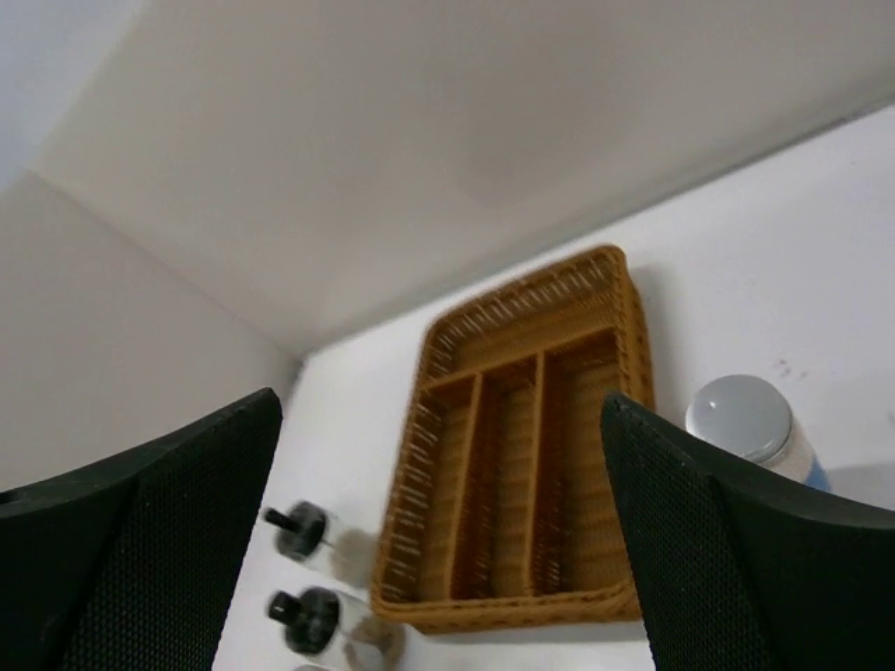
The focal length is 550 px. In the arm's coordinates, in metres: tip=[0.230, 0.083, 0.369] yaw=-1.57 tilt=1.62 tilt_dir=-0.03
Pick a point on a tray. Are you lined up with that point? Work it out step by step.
Tray: pixel (501, 531)
Where the gripper would land if it went straight down: (776, 663)
Gap right in the image: about -0.211 m
Gap up in the image: about 0.144 m
Image right, in the arm's axes = (cos(yaw), sin(yaw)) = (cos(-1.57), sin(-1.57)) = (0.001, -1.000)
Image up, in the arm's axes = (-sin(yaw), cos(yaw)) = (1.000, 0.001)
Move = gap right * image right + gap up * image up = -0.211 * (0.001, -1.000) + 0.144 * (1.000, 0.001) = (0.144, 0.211) m
Target = tip + move = (0.230, 0.083) + (0.144, 0.211) = (0.374, 0.294) m
Length of the move = sqrt(0.144^2 + 0.211^2) = 0.255 m
Lined up (within 0.02 m)? 0.255 >= 0.02, so no
